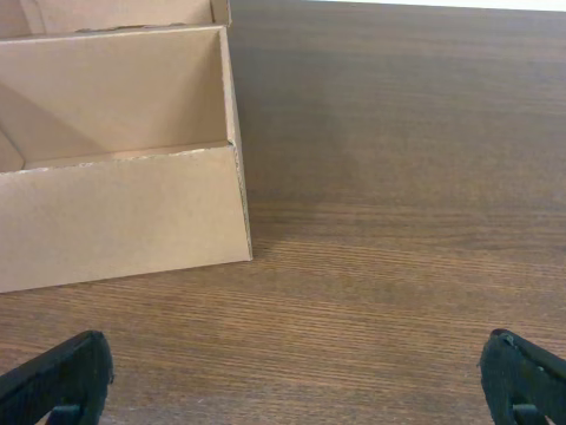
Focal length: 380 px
Query: Along the approach axis only, how far from the fingertips to the tan cardboard box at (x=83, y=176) (mm)? Just the number.
Result: 103
Query: Determine the left-right offset of the tan cardboard box from the fingertips. In mm, please. Just the number. Positive means right.
Result: -105
